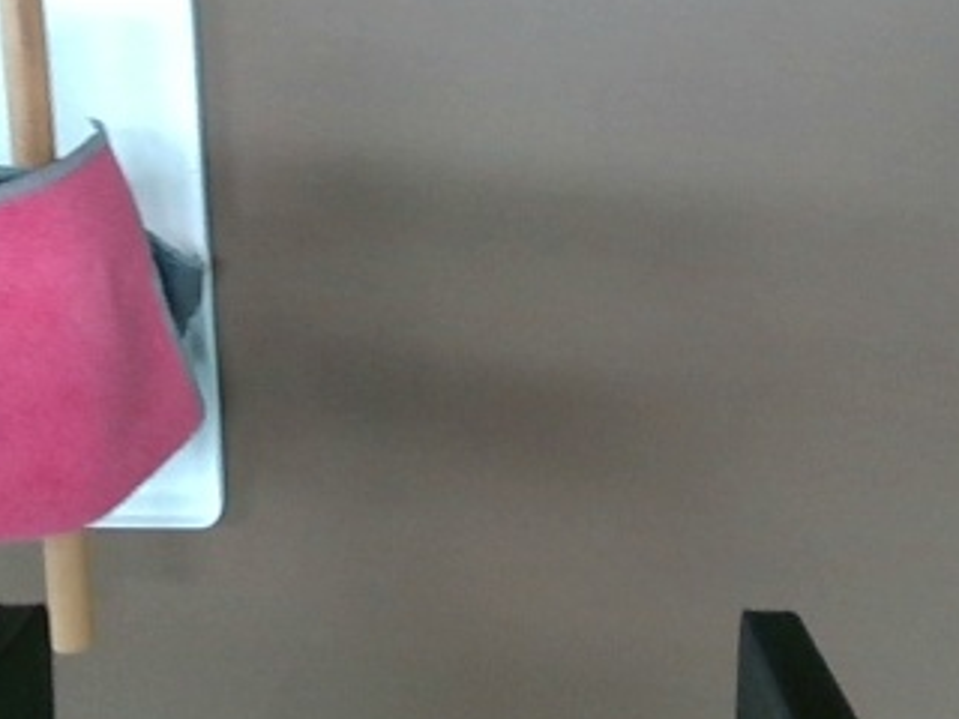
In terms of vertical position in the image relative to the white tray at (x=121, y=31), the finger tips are further down.
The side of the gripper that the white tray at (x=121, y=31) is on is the left.
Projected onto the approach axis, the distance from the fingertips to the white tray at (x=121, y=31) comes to 31.4 centimeters.
